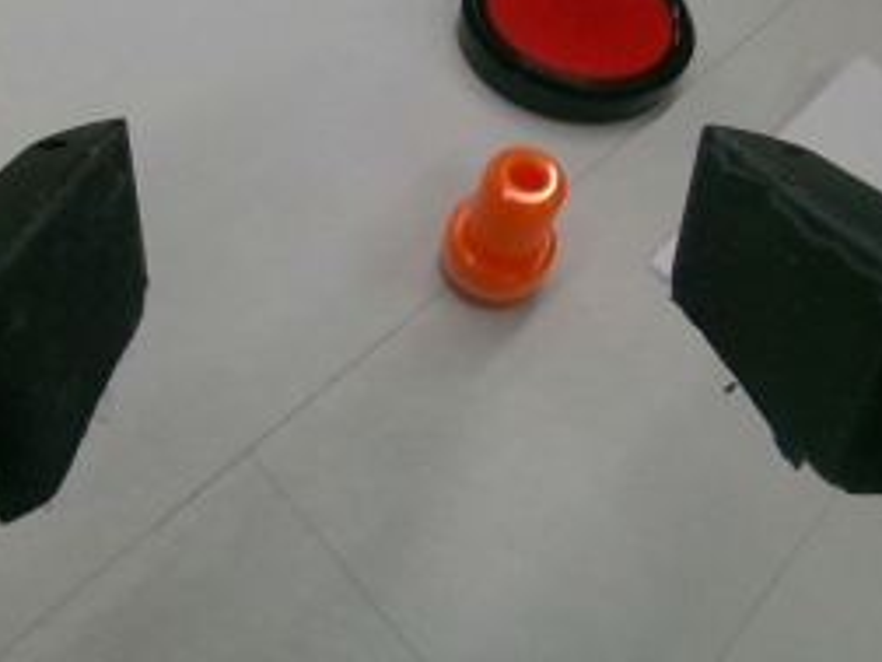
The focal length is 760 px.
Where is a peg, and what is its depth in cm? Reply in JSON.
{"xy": [505, 225], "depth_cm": 16.2}
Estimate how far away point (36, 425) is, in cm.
7.9
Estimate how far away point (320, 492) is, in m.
0.157
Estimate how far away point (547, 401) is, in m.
0.171
